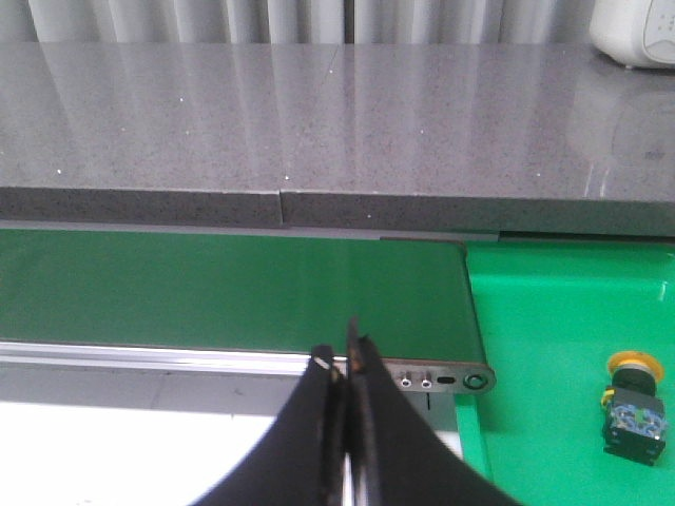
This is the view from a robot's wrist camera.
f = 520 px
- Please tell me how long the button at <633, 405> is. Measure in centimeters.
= 8.2
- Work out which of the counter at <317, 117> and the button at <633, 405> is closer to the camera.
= button
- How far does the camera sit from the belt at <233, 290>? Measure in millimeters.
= 429
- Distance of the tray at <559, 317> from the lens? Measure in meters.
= 0.495
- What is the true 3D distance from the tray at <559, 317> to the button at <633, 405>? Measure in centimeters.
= 13.2
